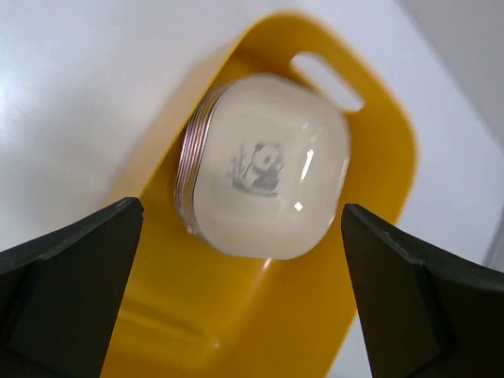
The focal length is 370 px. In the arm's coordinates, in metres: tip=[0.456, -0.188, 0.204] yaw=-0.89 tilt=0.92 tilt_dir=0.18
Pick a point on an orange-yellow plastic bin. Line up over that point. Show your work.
Orange-yellow plastic bin: pixel (211, 320)
Going straight down, the gripper lands at: (131, 165)
Offset right in the picture ≈ 0.076 m
Offset up in the picture ≈ -0.159 m
Picture right, in the arm's axes = (cos(yaw), sin(yaw)) = (cos(-0.89), sin(-0.89)) = (0.629, -0.777)
Picture up, in the arm's axes = (-sin(yaw), cos(yaw)) = (0.777, 0.629)
Move = offset right × picture right + offset up × picture up = 0.076 × (0.629, -0.777) + (-0.159) × (0.777, 0.629) = (-0.076, -0.159) m
New position = tip + move = (0.456, -0.188) + (-0.076, -0.159) = (0.380, -0.347) m
Length of the move = √((-0.076)² + (-0.159)²) = 0.176 m
Lined up already (within 0.02 m)? 0.176 ≥ 0.02, so no
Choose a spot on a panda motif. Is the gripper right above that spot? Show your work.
Panda motif: pixel (255, 175)
Going straight down, the gripper lands at: (131, 165)
Offset right in the picture ≈ 0.099 m
Offset up in the picture ≈ -0.011 m
Picture right, in the arm's axes = (cos(yaw), sin(yaw)) = (cos(-0.89), sin(-0.89)) = (0.629, -0.777)
Picture up, in the arm's axes = (-sin(yaw), cos(yaw)) = (0.777, 0.629)
Move = offset right × picture right + offset up × picture up = 0.099 × (0.629, -0.777) + (-0.011) × (0.777, 0.629) = (0.054, -0.084) m
New position = tip + move = (0.456, -0.188) + (0.054, -0.084) = (0.510, -0.272) m
Length of the move = √(0.054² + (-0.084)²) = 0.100 m
Lined up (within 0.02 m)? 0.100 ≥ 0.02, so no
